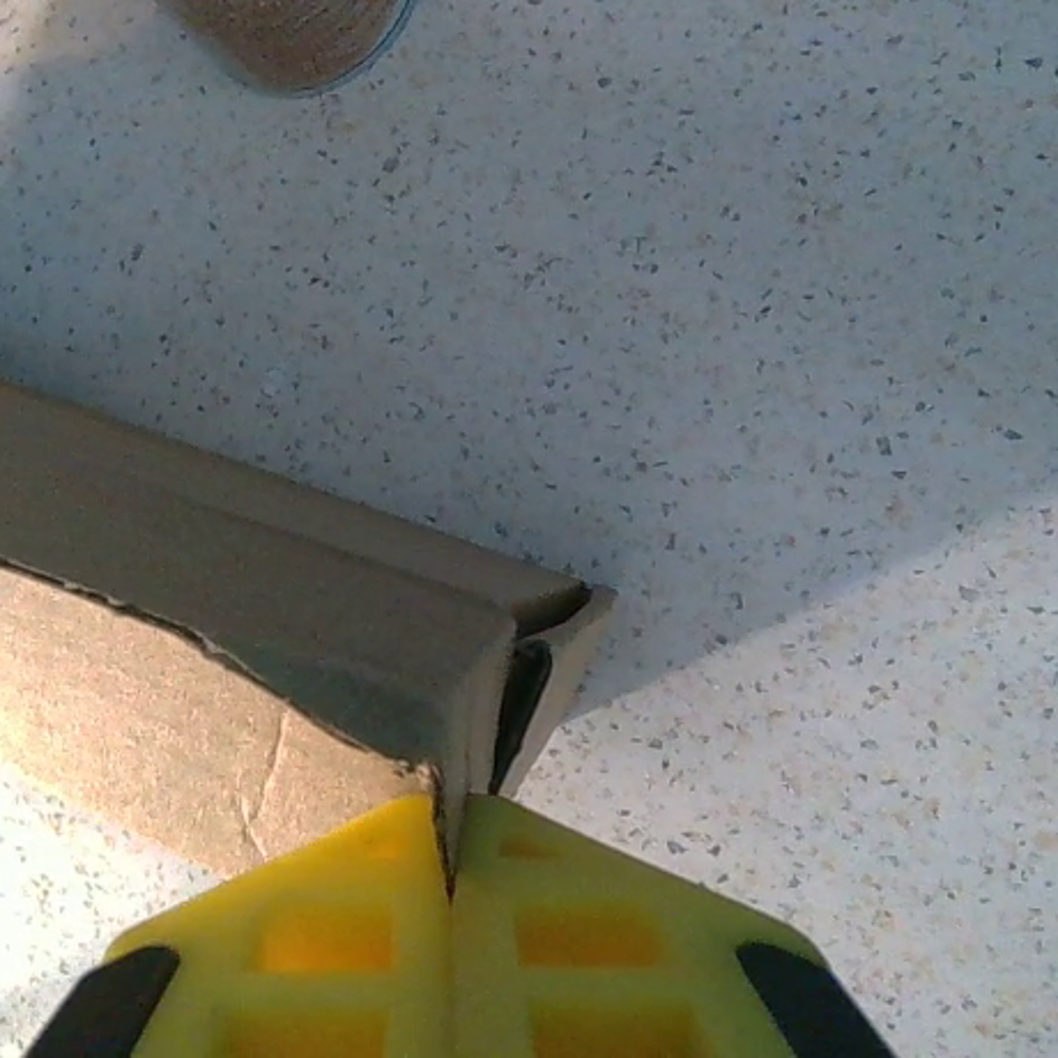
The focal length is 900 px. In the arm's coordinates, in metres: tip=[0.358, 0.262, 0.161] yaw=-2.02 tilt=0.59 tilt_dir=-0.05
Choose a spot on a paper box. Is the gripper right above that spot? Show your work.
Paper box: pixel (93, 645)
Spot straight below the gripper: (597, 690)
Error right in the picture ≈ -0.040 m
Error up in the picture ≈ 0.021 m
Picture right, in the arm's axes = (cos(yaw), sin(yaw)) = (cos(-2.02), sin(-2.02)) = (-0.434, -0.901)
Picture up, in the arm's axes = (-sin(yaw), cos(yaw)) = (0.901, -0.434)
Move = error right * picture right + error up * picture up = -0.040 * (-0.434, -0.901) + 0.021 * (0.901, -0.434) = (0.036, 0.027) m
New position = tip + move = (0.358, 0.262) + (0.036, 0.027) = (0.394, 0.289) m
Distance to move = sqrt(0.036^2 + 0.027^2) = 0.045 m
Lined up (within 0.02 m)? 0.045 >= 0.02, so no
